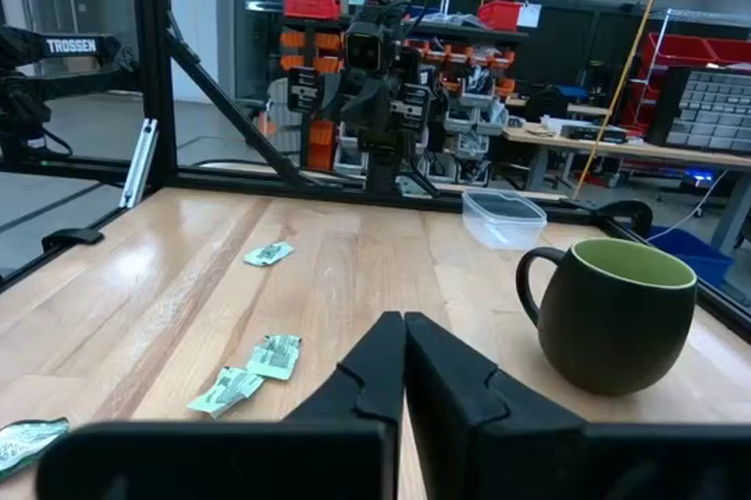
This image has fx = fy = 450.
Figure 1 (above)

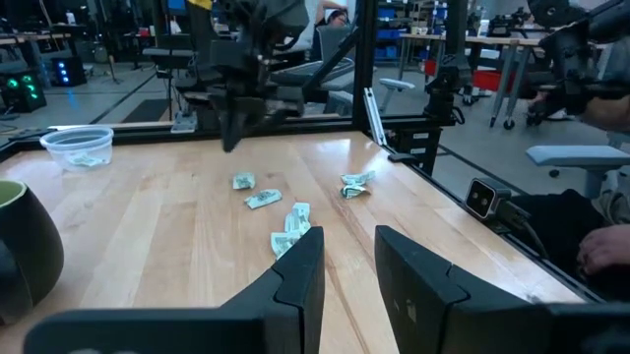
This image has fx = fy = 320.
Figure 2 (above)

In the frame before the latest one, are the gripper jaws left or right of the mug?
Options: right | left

left

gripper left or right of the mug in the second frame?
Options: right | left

right

